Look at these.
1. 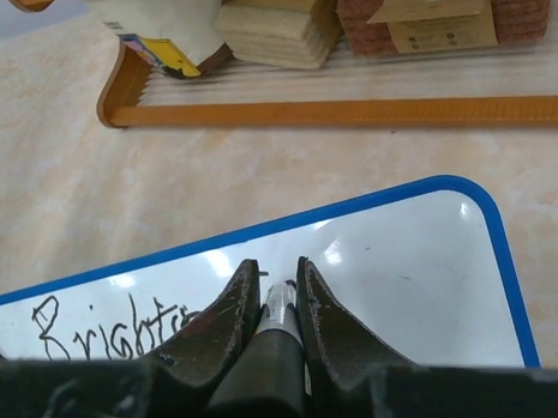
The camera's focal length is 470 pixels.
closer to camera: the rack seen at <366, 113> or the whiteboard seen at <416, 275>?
The whiteboard
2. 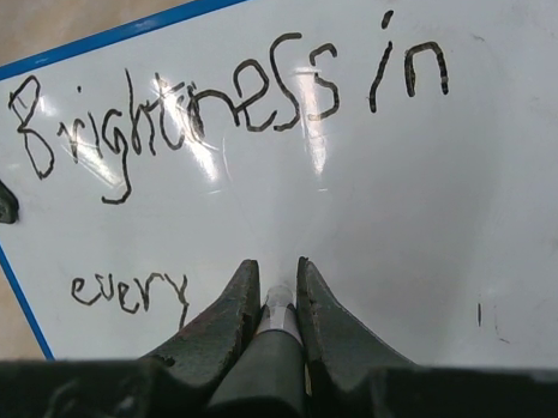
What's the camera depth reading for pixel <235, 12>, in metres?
0.177 m
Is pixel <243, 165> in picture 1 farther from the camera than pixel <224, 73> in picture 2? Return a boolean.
True
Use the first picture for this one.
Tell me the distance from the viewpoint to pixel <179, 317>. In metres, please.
0.235 m
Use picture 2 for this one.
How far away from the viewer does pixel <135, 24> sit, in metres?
0.191 m
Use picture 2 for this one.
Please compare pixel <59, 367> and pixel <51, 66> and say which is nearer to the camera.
Pixel <59, 367>
